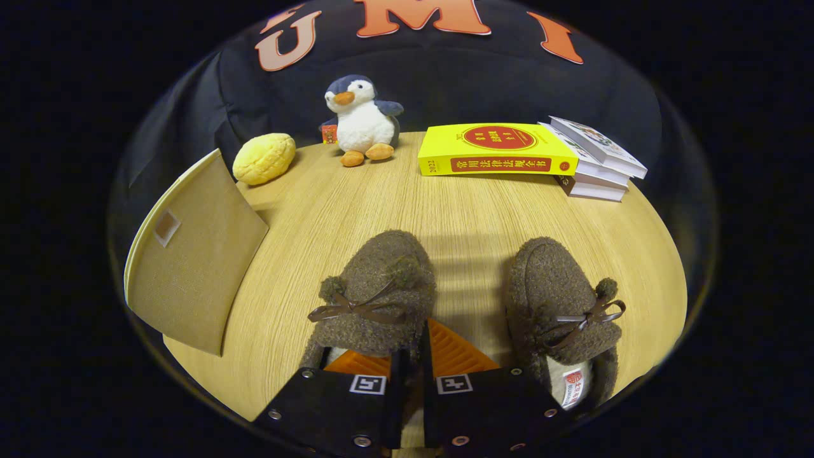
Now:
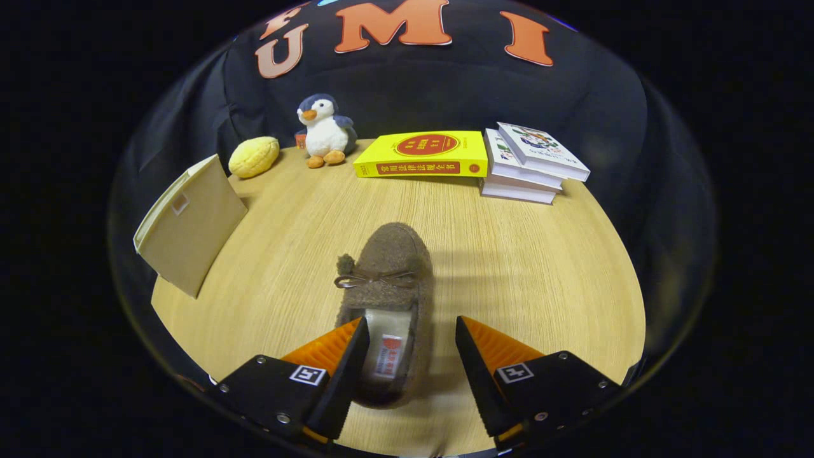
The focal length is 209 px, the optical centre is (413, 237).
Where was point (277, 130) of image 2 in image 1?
[285, 129]
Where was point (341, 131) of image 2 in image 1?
[386, 119]
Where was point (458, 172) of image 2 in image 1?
[548, 169]
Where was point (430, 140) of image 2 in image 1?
[499, 132]
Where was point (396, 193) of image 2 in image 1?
[483, 195]
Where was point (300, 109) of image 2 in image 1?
[330, 92]
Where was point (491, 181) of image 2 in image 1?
[576, 180]
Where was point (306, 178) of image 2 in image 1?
[346, 180]
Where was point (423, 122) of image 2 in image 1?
[465, 115]
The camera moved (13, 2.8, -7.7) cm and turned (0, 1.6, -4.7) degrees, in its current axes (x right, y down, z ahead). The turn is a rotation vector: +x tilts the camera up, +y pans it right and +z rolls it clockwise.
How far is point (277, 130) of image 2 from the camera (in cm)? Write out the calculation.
Match in image 1: (285, 129)
Lens distortion: too large to triangulate
Estimated depth ≈ 69.0 cm
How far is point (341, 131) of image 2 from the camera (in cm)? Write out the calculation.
Match in image 1: (386, 119)
Lens distortion: too large to triangulate
Estimated depth ≈ 41.9 cm
